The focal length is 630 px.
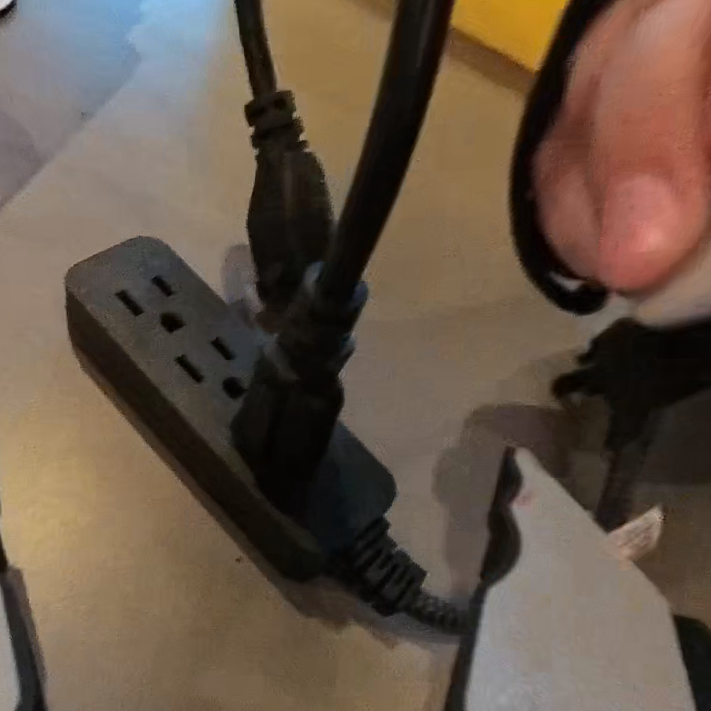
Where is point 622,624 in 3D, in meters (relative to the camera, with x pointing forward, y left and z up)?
(0.085, -0.035, -0.036)

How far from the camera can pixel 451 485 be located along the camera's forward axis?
0.223 metres

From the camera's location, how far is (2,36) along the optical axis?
287mm

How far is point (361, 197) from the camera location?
12.4 centimetres

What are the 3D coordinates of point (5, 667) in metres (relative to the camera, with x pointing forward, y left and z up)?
(0.064, 0.042, -0.037)

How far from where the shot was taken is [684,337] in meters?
0.232

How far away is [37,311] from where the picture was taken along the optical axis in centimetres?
20.6

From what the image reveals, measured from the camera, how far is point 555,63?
158mm

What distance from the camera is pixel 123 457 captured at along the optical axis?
0.184 meters

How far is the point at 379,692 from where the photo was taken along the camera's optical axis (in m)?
0.167

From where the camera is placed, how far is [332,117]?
335 mm
